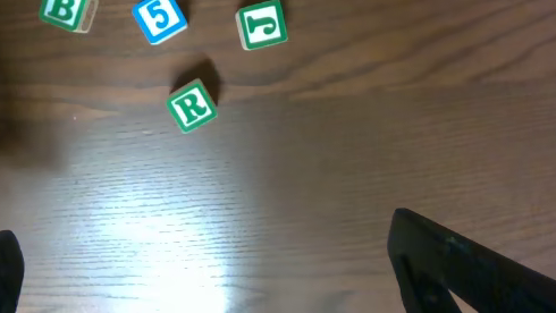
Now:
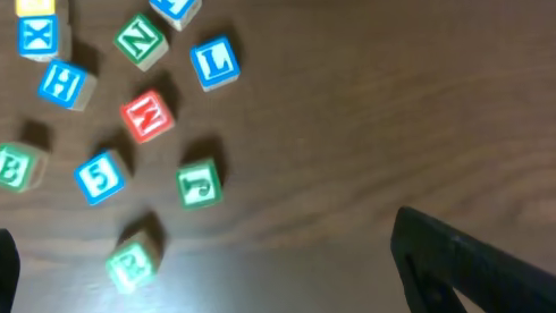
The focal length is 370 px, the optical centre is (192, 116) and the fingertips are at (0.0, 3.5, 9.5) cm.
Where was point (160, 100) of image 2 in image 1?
out of view
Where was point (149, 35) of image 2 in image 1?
out of view
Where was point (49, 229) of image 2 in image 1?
[101, 77]
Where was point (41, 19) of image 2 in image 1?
out of view
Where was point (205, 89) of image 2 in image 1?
out of view
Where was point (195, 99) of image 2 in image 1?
out of view
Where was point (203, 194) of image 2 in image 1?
[268, 32]
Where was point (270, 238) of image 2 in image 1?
[325, 87]
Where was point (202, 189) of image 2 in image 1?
[267, 28]
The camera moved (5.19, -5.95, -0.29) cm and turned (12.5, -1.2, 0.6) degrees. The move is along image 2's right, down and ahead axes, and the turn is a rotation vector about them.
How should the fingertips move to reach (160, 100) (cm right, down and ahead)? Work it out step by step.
Match in image 1: out of view, so can't triangulate
Estimated depth ≈ 27.7 cm
Right of the camera = (x − centre x) × depth / focal length = (160 − 192) × 27.7 / 370 = -2.4 cm
Down from the camera = (y − centre y) × depth / focal length = (100 − 116) × 27.7 / 370 = -1.2 cm
Offset = (right, down, depth) − fingertips = (-2.4, -1.2, 27.7) − (0.0, 3.5, 9.5) = (-2.4, -4.7, 18.2) cm
Between the fingers? no
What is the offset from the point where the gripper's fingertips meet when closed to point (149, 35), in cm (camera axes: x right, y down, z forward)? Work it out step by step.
Match in image 1: out of view, so can't triangulate
Estimated depth ≈ 27.8 cm
Right of the camera = (x − centre x) × depth / focal length = (149 − 192) × 27.8 / 370 = -3.2 cm
Down from the camera = (y − centre y) × depth / focal length = (35 − 116) × 27.8 / 370 = -6.1 cm
Offset = (right, down, depth) − fingertips = (-3.2, -6.1, 27.8) − (0.0, 3.5, 9.5) = (-3.2, -9.6, 18.3) cm
Between the fingers? no
